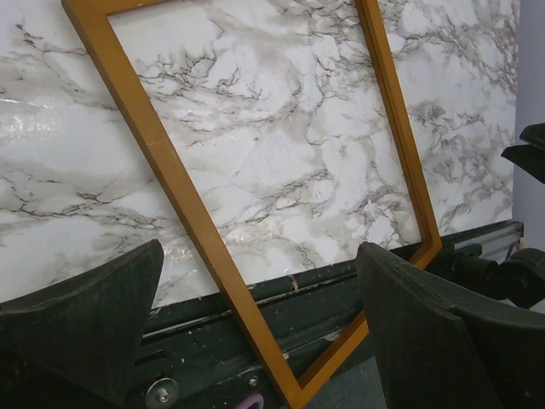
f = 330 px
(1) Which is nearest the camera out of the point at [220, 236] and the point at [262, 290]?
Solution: point at [220, 236]
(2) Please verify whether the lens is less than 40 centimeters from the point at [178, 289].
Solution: yes
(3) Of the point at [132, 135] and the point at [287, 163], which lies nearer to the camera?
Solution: point at [132, 135]
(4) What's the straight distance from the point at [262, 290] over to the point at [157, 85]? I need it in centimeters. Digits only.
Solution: 22.6
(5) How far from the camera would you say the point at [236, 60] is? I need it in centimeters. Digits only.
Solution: 32.3
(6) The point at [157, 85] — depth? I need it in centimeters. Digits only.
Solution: 28.2
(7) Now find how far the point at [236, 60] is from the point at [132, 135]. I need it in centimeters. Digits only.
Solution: 12.6
